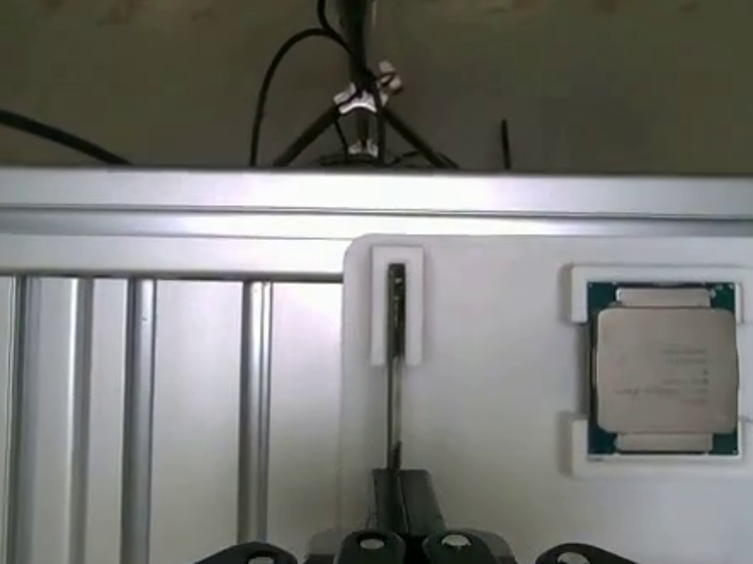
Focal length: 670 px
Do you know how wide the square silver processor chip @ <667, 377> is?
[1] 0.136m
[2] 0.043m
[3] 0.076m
[2]
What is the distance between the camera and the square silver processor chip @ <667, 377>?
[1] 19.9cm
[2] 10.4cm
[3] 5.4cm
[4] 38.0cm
[1]
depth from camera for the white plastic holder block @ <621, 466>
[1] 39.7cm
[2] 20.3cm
[2]
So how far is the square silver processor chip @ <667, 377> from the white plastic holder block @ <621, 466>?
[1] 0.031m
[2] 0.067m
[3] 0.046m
[1]
